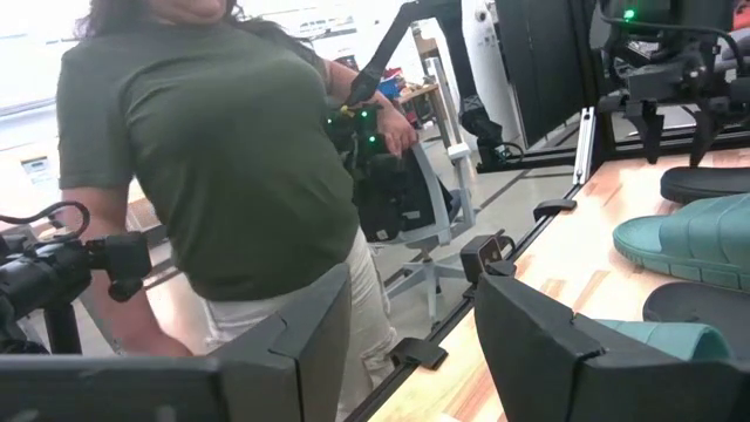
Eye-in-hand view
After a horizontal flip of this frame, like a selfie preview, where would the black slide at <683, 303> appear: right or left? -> Left
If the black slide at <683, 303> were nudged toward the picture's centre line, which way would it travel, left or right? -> Left
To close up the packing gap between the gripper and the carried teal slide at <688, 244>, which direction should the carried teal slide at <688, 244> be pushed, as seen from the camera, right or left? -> Left
